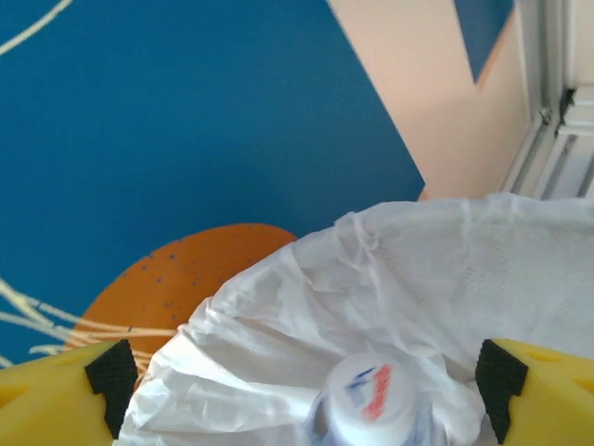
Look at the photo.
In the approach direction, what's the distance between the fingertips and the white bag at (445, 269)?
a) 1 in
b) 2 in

b) 2 in

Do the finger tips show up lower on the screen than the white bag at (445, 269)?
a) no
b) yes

b) yes

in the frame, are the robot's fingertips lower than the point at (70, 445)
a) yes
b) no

b) no

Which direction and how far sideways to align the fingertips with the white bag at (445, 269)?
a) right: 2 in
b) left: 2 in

a) right: 2 in

